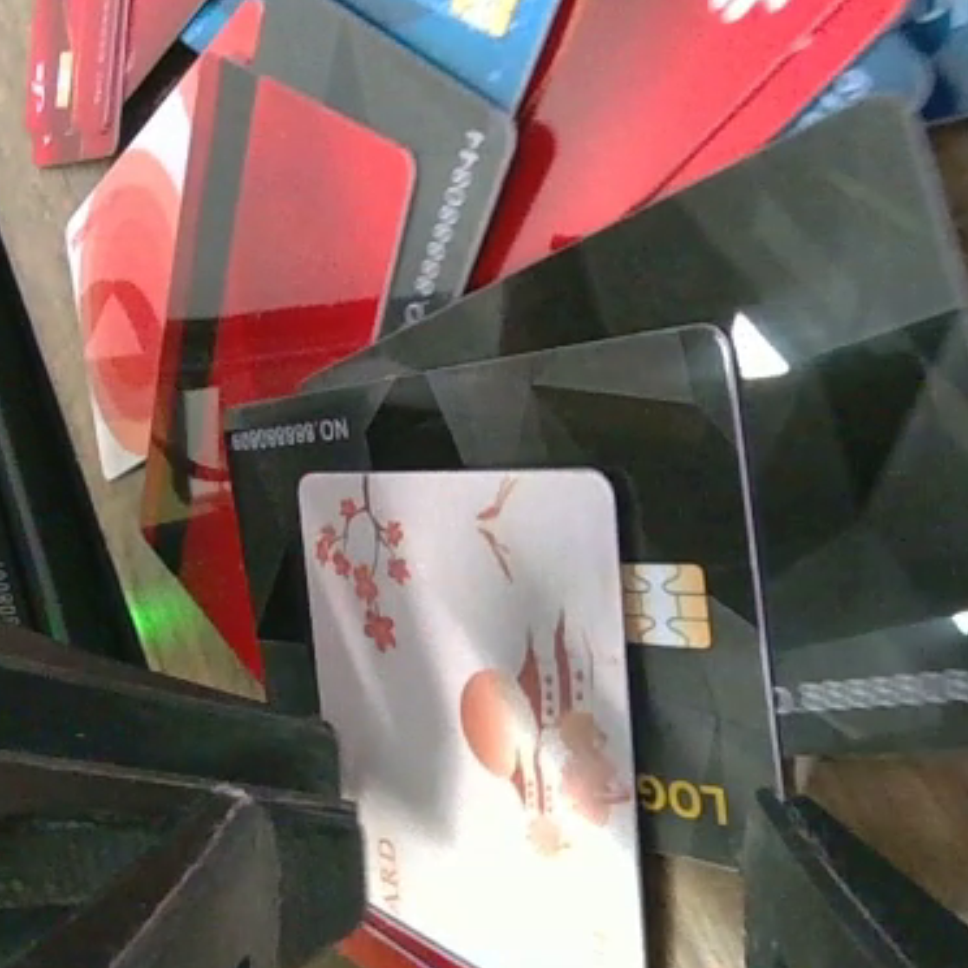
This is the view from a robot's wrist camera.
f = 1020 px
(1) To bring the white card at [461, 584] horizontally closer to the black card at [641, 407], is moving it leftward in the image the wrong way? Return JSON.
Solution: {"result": "yes"}
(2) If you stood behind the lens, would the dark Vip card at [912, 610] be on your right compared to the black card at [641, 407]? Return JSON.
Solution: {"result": "yes"}
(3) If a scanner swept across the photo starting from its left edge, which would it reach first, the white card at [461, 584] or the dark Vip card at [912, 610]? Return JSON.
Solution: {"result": "the white card"}
